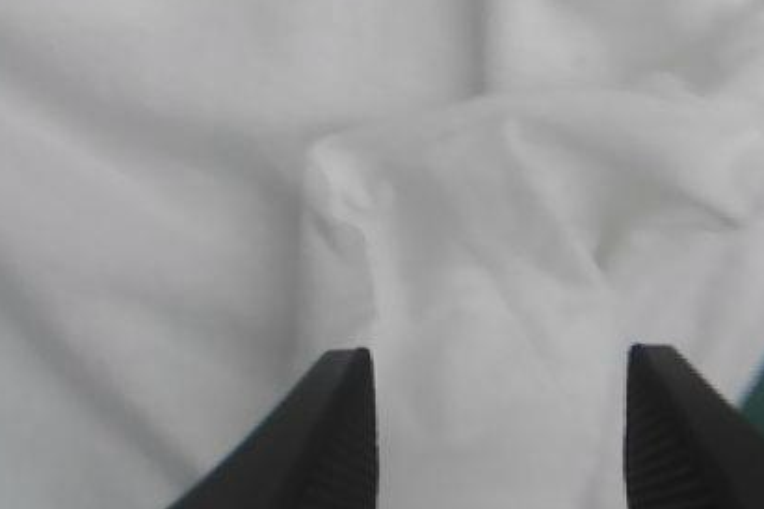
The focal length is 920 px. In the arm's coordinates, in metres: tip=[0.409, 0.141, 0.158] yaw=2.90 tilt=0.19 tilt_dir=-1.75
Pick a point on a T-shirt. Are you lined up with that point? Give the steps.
T-shirt: at (500, 197)
Going straight down, the gripper lands at: (489, 259)
Gap right in the image ≈ 0.002 m
Gap up in the image ≈ 0.014 m
Image right, in the arm's axes = (cos(yaw), sin(yaw)) = (cos(2.90), sin(2.90)) = (-0.971, 0.239)
Image up, in the arm's axes = (-sin(yaw), cos(yaw)) = (-0.239, -0.971)
Move = gap right × image right + gap up × image up = 0.002 × (-0.971, 0.239) + 0.014 × (-0.239, -0.971) = (-0.005, -0.013) m
Target = tip + move = (0.409, 0.141) + (-0.005, -0.013) = (0.404, 0.128) m
Distance to move = √((-0.005)² + (-0.013)²) = 0.014 m
Lined up (within 0.02 m)? 0.014 < 0.02, so yes
